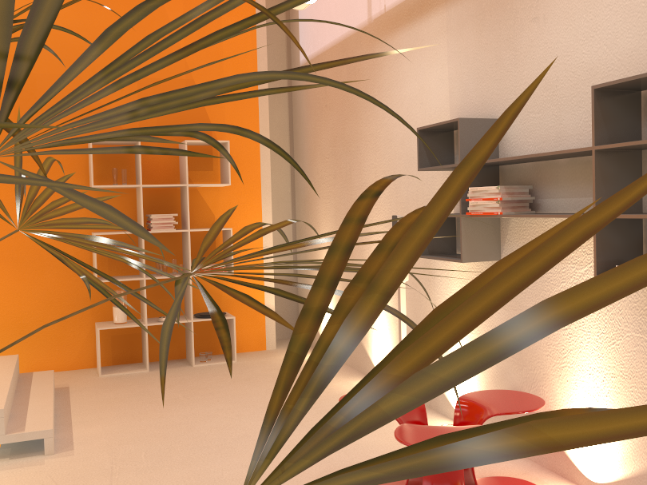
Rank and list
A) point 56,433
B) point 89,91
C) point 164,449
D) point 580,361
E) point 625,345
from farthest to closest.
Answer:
point 56,433, point 164,449, point 580,361, point 625,345, point 89,91

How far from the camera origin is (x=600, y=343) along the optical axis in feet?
10.6

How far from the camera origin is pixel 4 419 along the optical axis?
404 centimetres

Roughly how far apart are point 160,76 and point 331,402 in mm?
3410

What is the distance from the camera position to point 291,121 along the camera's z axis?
7.48 metres

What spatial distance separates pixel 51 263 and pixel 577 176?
4.64 metres

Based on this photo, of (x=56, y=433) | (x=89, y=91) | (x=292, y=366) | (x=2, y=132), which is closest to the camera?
(x=292, y=366)

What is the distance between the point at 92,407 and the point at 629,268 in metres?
5.02

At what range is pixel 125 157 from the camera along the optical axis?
6426 millimetres

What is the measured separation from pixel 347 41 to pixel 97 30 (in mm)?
2266

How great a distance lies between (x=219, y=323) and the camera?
1.29 metres

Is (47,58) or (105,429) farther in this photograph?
(47,58)

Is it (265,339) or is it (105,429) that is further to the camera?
(265,339)

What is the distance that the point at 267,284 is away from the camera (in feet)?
22.8

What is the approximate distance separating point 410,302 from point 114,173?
114 inches

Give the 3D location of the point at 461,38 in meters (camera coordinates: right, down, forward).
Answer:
(0.83, -1.22, 4.22)

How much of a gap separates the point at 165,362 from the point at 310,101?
5.24 metres

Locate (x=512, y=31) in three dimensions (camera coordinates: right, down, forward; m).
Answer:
(1.01, -1.13, 3.75)

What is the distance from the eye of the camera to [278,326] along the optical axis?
7515 mm

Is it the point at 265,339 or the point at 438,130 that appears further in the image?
the point at 265,339

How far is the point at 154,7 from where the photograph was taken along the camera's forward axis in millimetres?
705

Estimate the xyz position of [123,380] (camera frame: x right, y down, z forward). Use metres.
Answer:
(-1.65, 1.14, 5.88)

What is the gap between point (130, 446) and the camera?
423 cm
